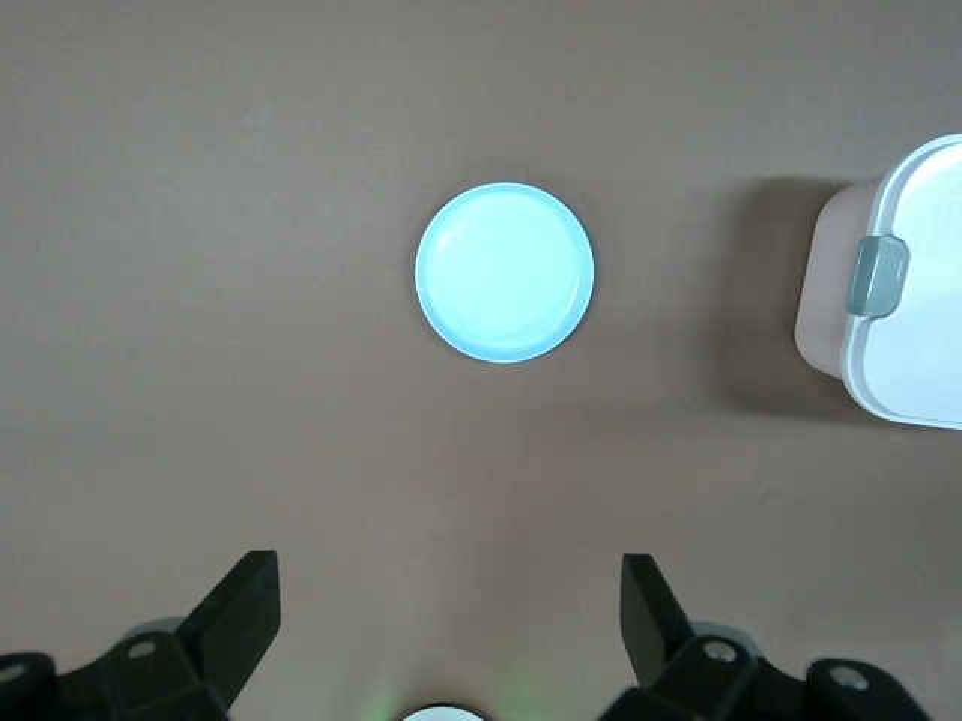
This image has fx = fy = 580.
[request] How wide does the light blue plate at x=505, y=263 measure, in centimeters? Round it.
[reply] 18 cm
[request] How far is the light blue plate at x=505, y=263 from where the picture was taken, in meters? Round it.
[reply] 0.61 m
